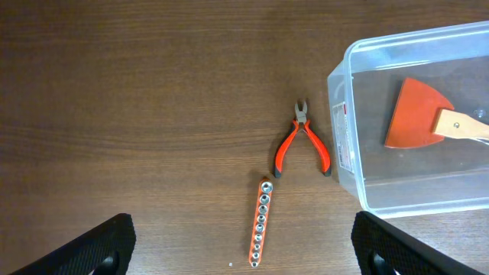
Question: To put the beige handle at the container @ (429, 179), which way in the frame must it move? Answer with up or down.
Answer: down

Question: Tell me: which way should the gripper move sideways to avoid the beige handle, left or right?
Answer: left

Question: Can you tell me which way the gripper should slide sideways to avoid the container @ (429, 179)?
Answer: left

